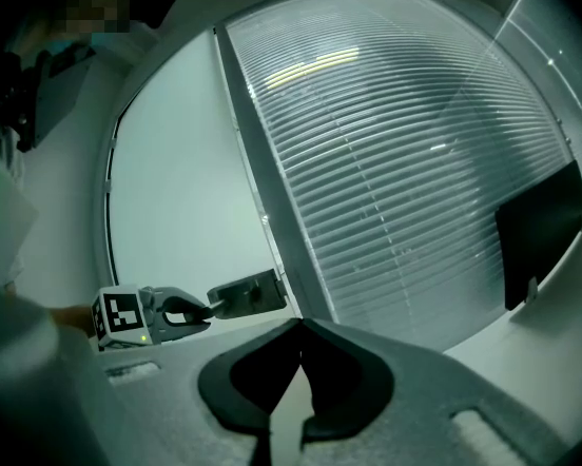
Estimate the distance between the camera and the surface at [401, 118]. 26.3 centimetres
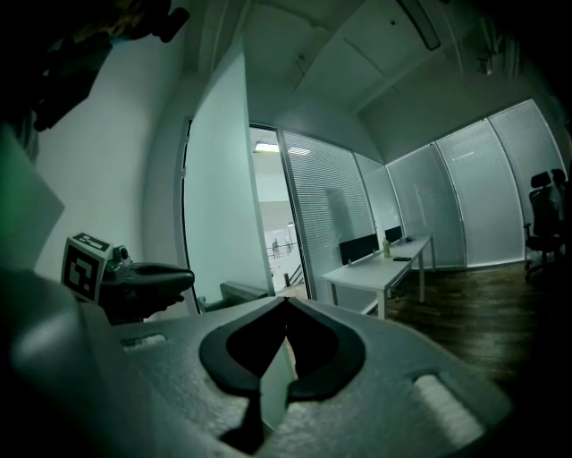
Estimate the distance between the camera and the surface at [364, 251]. 146.3 centimetres
